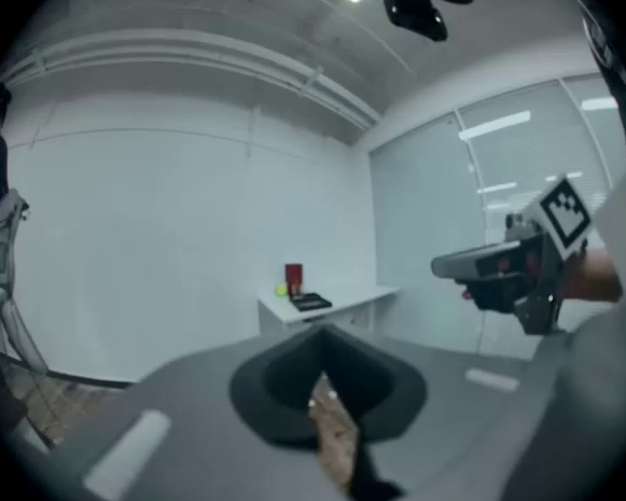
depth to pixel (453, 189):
1.04 m.
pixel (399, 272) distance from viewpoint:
1.49 m.
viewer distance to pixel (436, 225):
1.19 m.
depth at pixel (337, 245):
1.80 m.
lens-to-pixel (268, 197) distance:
1.40 m.
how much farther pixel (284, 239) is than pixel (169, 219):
0.50 m.
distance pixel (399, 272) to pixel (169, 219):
2.03 m.
